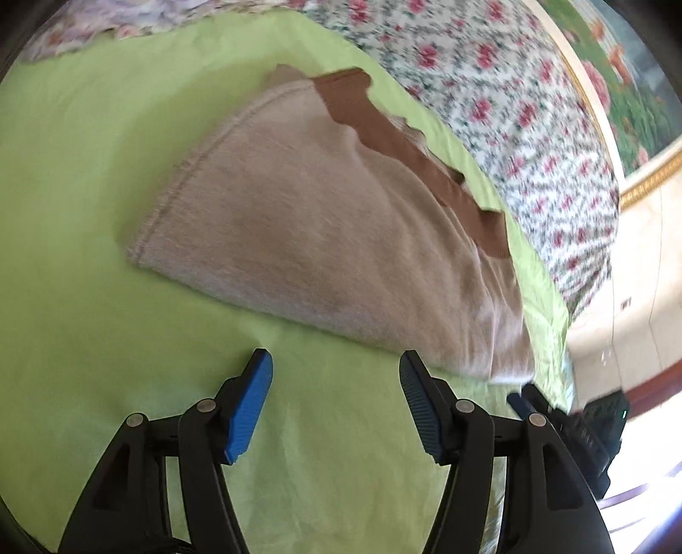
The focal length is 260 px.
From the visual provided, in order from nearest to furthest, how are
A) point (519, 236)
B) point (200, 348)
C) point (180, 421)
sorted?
point (180, 421)
point (200, 348)
point (519, 236)

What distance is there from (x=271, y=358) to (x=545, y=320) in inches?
30.77

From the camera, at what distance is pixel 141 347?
10.2cm

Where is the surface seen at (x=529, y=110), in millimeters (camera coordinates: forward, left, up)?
(339, -390, 356)

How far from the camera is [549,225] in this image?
547 mm

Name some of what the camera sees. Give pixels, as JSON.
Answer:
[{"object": "green sheet", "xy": [85, 320]}]

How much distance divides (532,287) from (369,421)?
2.068 feet

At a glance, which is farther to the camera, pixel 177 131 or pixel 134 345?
pixel 177 131

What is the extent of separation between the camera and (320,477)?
12.9cm

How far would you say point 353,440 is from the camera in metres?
0.150

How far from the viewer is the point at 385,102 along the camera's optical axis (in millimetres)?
362

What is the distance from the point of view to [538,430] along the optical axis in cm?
5.7

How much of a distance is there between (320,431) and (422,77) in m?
0.553

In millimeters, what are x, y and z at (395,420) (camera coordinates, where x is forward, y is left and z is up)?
(172, -42, -100)

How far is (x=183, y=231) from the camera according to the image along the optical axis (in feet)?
0.403

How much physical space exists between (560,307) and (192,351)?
102.2 cm

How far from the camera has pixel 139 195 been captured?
125mm

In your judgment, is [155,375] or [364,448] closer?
[155,375]
